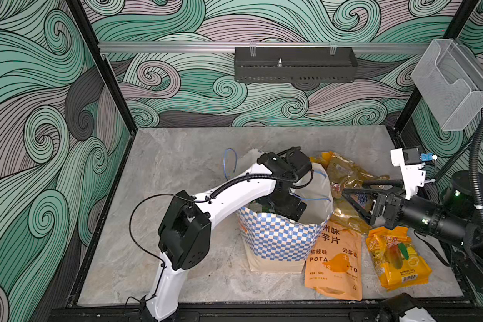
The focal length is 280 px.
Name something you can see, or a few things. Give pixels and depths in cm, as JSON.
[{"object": "orange potato chips bag", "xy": [336, 247], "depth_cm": 86.6}, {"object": "yellow snack bag", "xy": [392, 250], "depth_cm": 84.8}]
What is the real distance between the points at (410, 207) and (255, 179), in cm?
29.0
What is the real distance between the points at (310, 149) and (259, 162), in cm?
60.0
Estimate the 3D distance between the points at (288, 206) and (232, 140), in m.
0.525
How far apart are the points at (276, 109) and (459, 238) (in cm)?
87.7
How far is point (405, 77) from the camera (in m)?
1.107
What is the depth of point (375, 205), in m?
0.492
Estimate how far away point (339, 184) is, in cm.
95.0
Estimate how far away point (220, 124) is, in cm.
126.2
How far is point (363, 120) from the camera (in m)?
1.271
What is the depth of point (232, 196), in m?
0.551
